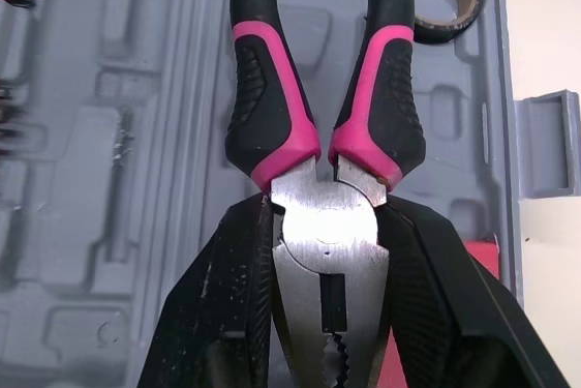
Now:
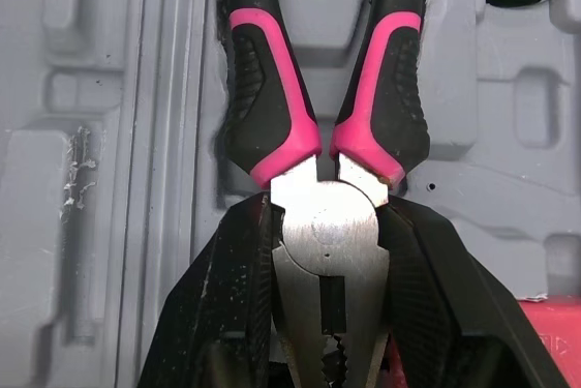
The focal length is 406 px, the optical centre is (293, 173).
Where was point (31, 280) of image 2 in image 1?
[86, 211]
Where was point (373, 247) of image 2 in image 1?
moved
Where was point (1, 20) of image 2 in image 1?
[68, 32]
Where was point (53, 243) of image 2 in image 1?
[104, 186]
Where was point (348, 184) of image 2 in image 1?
moved
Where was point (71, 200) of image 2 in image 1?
[119, 155]
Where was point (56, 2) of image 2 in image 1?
[112, 22]
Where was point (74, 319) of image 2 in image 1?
[113, 244]
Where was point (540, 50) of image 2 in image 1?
[448, 73]
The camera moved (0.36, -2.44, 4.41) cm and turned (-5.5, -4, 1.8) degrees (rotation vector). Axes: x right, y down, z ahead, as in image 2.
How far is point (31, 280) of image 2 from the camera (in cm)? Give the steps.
Match in image 1: (86, 211)
Lens distortion: small
With the camera's turn undone = (86, 211) rotated by (5.5, 4, -1.8) degrees = (122, 177)
Shift in y = 177 − 280 = -103 px
Pixels from centre = 177 − 173 = 4 px
Depth = (focal length × move down − pixels from centre × move ahead) ÷ shift = (406 × (-2.44) − 4 × 4.41) ÷ (-103) = (-990.64 − 17.64) ÷ (-103) = -1008.28 ÷ (-103) = 9.8 cm
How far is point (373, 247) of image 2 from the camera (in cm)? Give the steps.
Match in image 1: it moved, so can't triangulate
Estimated depth ≈ 8.4 cm
